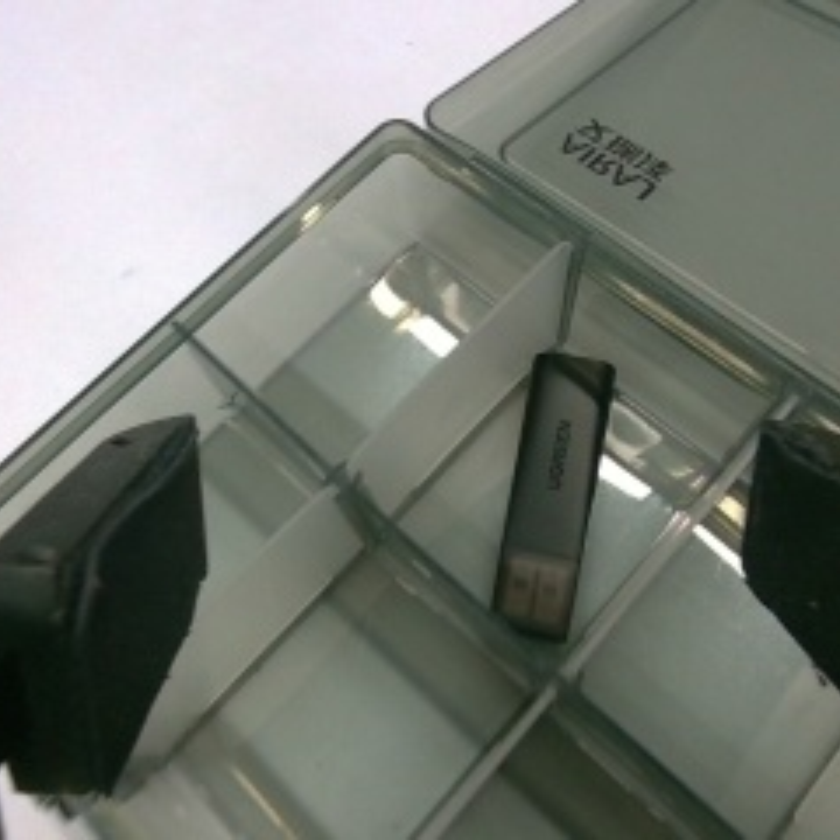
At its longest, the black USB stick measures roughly 6cm.
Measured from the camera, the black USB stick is 16cm away.
